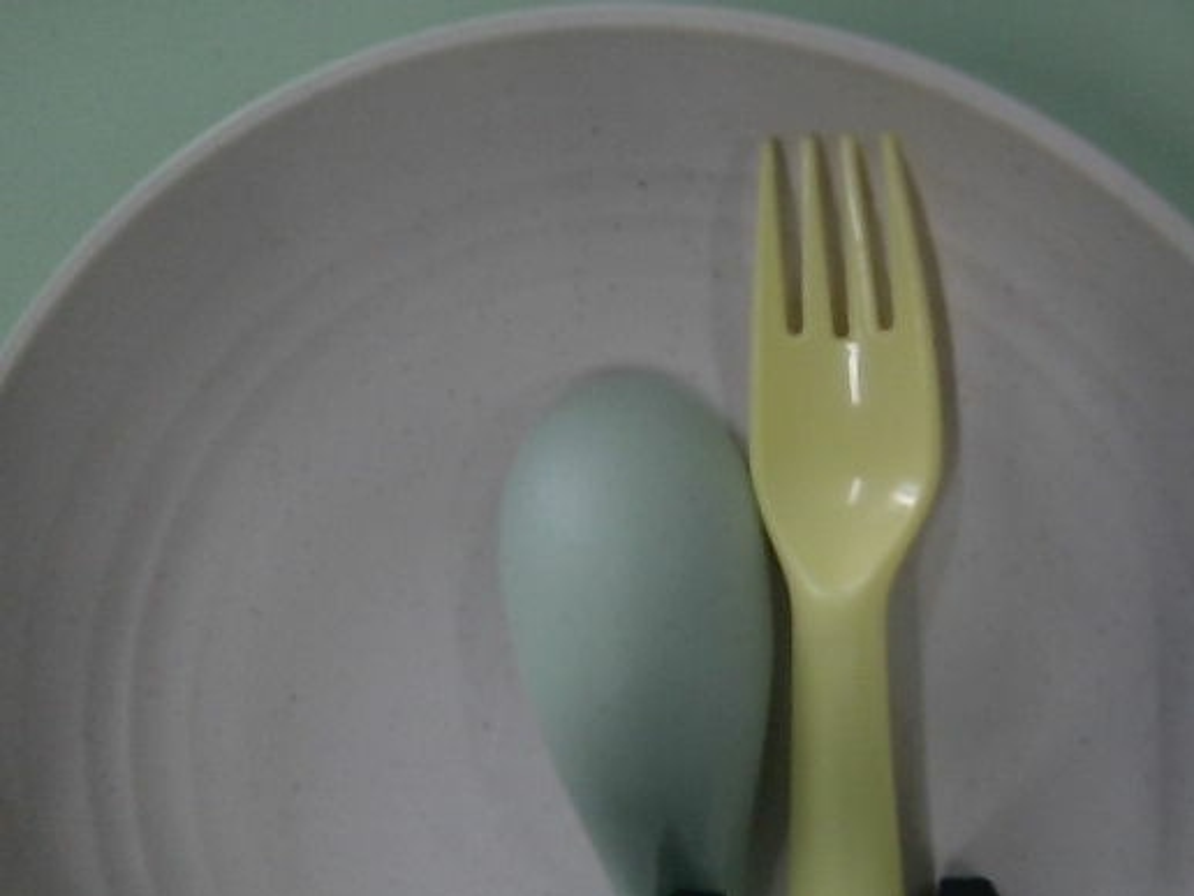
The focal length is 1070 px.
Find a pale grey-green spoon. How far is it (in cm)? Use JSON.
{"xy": [637, 603], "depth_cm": 13.5}
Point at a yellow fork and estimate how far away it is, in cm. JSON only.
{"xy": [845, 533], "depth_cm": 14.0}
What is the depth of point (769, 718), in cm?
14.9
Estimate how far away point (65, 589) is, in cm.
15.4
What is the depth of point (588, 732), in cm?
14.0
